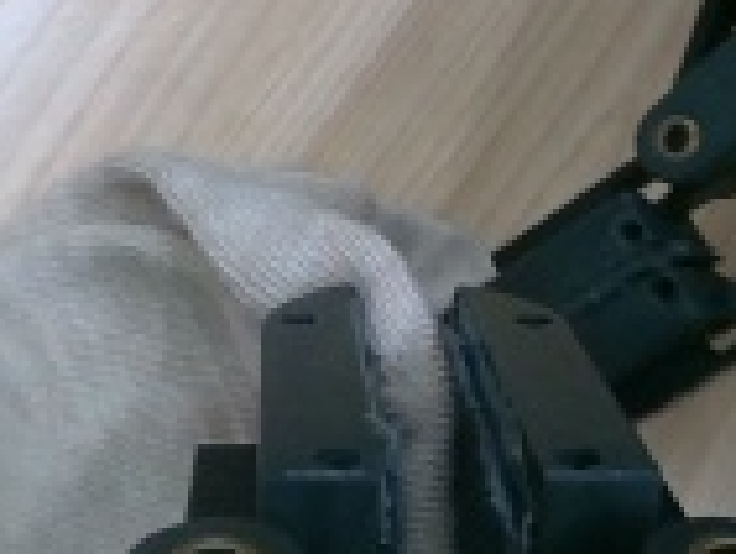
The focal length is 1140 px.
* **less depth (the cloth at (23,378) vs the spot at pixel (681,472)):** The cloth at (23,378)
* **the spot at pixel (185,122) range from camera:** 0.174 m
* **distance between the spot at pixel (33,154) and the spot at pixel (707,54):** 0.094 m
